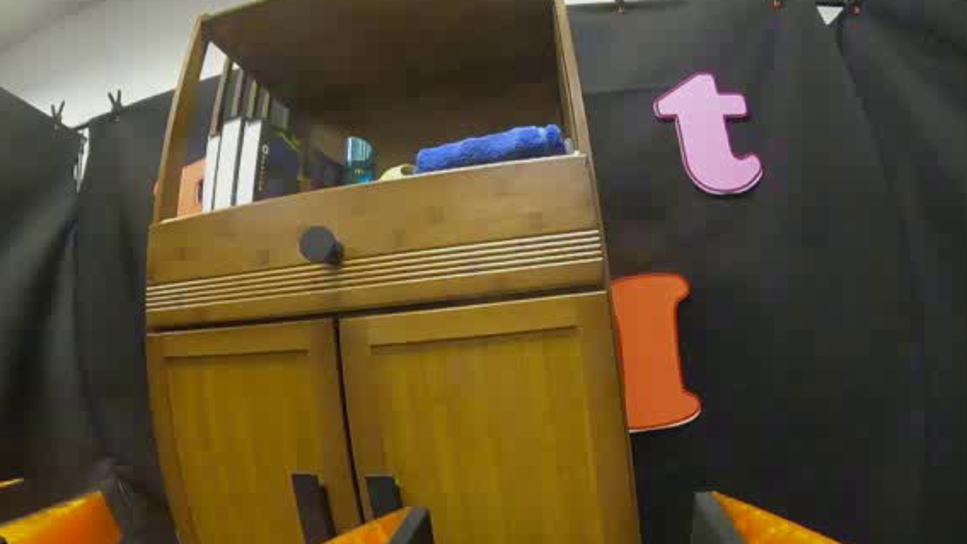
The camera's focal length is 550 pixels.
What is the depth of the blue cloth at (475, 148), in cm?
66.3
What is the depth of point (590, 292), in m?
0.541
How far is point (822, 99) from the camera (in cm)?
103.9
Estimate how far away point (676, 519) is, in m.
0.901
